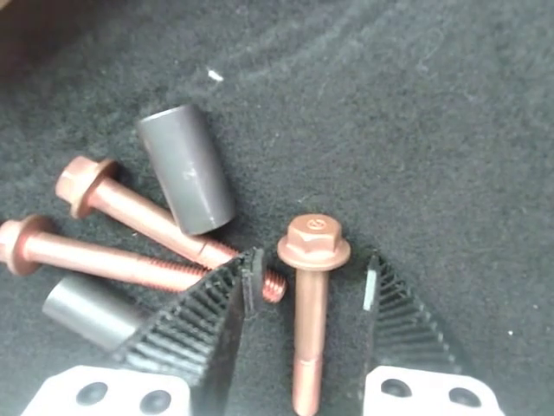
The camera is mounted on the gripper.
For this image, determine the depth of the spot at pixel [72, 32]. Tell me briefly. It's 11.3 centimeters away.
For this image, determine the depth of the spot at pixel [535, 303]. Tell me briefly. It's 12.1 centimeters away.
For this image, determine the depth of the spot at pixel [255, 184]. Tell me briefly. It's 12.4 centimeters away.
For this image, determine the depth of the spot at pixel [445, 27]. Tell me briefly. It's 10.1 centimeters away.
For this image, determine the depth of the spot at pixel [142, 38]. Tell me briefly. It's 11.1 centimeters away.
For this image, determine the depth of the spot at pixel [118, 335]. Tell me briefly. It's 13.0 centimeters away.
